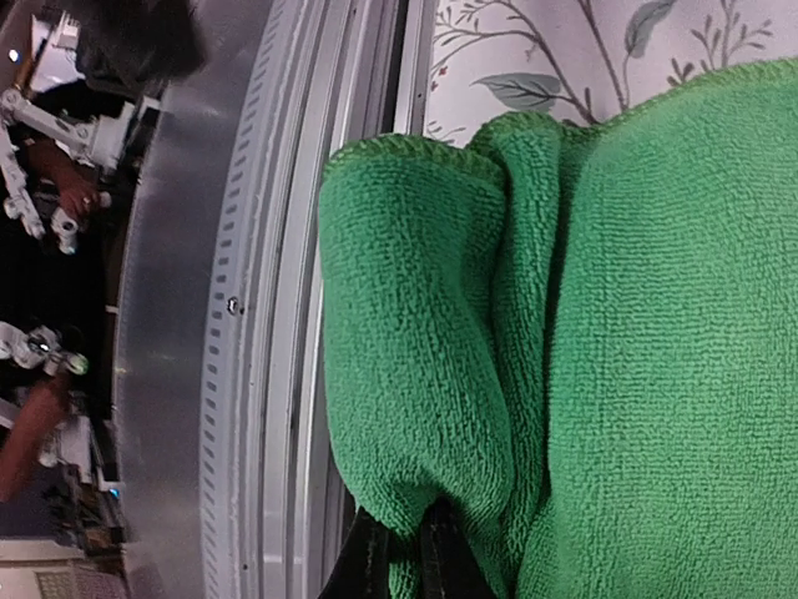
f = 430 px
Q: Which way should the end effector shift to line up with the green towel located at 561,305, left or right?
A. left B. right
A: B. right
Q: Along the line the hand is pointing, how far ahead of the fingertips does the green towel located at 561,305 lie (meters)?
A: 0.015 m
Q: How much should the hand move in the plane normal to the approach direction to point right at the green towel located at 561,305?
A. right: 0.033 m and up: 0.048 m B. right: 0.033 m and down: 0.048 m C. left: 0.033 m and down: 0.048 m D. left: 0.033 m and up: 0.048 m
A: A. right: 0.033 m and up: 0.048 m
